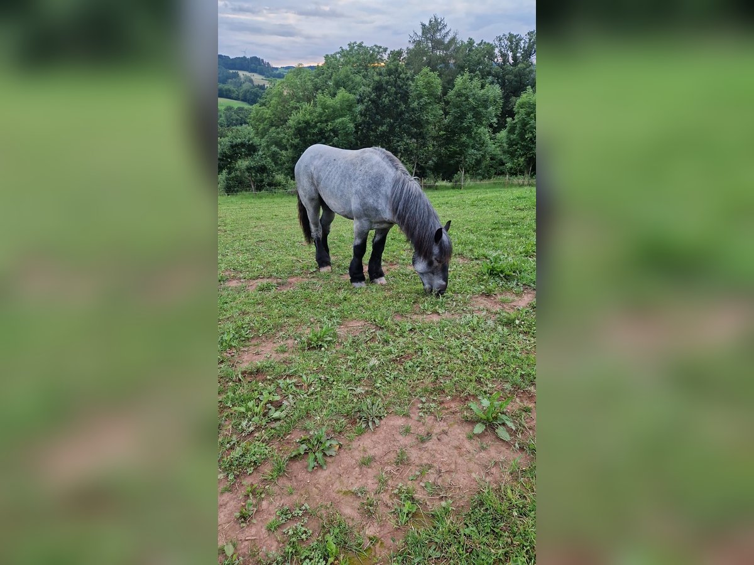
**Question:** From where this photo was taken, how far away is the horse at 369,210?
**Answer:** Around 466 cm.

